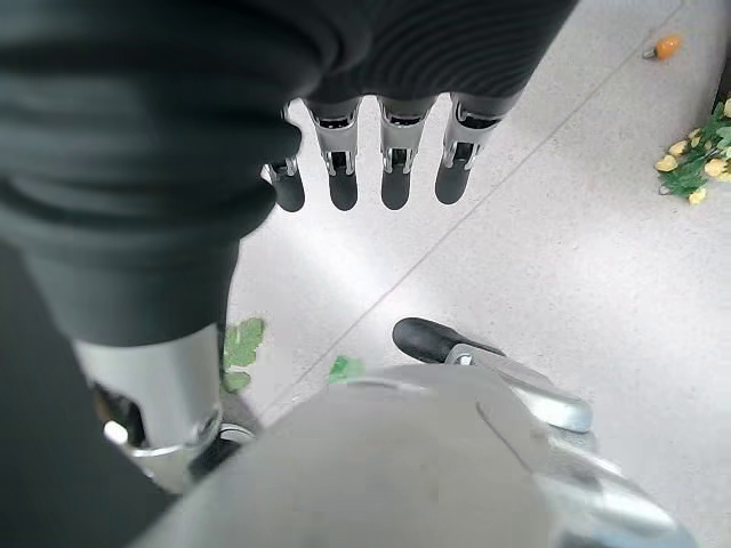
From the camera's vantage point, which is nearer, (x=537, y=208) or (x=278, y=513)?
(x=278, y=513)

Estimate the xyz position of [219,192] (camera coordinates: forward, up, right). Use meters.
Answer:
(0.057, 0.016, -0.020)

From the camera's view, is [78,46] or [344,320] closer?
[78,46]

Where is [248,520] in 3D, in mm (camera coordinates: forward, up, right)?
(92, -58, -25)

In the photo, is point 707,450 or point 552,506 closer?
point 552,506

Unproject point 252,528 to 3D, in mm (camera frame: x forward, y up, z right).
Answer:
(90, -59, -24)

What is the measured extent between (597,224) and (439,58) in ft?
2.23

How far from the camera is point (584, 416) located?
0.925 ft

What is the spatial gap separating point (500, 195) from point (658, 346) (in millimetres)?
352

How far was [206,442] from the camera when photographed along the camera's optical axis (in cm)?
8.2

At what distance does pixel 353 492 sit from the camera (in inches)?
4.20

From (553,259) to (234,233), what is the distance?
0.68 meters

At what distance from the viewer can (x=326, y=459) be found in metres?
0.12

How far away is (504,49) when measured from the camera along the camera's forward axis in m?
0.08

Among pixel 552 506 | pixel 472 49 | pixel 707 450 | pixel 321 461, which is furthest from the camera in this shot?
pixel 707 450

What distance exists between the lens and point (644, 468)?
56.8 centimetres

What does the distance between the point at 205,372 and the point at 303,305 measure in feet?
2.07

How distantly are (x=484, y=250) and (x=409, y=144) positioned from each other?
0.54m

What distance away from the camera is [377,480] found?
0.11 meters

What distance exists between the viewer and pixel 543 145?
65.0 centimetres

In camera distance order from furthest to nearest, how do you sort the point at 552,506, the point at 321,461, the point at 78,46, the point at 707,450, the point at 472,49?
the point at 707,450, the point at 552,506, the point at 321,461, the point at 472,49, the point at 78,46

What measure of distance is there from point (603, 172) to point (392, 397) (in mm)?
676

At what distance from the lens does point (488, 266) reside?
0.65 metres
